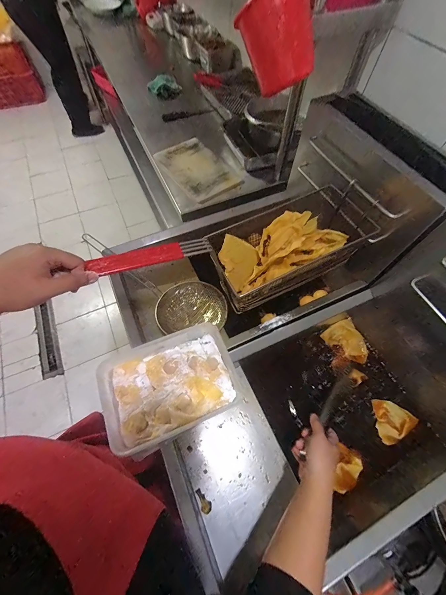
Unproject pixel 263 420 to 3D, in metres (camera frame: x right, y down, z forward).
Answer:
(0.092, 0.283, 0.556)

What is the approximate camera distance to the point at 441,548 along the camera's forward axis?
49.6cm

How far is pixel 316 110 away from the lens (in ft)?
1.90

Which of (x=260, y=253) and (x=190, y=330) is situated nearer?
(x=190, y=330)

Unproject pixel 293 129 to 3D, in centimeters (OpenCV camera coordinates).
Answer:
(21.5, -50.9, 73.4)

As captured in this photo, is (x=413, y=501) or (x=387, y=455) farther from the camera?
(x=387, y=455)

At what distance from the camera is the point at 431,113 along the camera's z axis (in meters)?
0.66

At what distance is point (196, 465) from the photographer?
1.653 ft

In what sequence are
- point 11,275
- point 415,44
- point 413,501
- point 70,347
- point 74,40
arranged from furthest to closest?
point 74,40, point 70,347, point 415,44, point 413,501, point 11,275

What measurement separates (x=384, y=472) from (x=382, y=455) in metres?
0.03

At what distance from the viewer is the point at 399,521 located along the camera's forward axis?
408 millimetres

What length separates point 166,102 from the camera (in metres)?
1.07

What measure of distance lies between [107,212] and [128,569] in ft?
6.82

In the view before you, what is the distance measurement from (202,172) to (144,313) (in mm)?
538

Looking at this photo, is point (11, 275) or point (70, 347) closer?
point (11, 275)

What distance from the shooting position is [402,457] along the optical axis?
0.56 m

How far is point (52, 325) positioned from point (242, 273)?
53.30 inches

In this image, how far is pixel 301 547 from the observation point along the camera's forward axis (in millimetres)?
329

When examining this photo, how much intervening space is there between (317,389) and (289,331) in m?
0.20

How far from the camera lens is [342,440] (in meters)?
0.59

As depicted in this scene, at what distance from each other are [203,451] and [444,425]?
550mm

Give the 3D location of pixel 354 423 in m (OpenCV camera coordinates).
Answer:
(0.328, 0.315, 0.604)

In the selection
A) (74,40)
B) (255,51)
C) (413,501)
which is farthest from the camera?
(74,40)
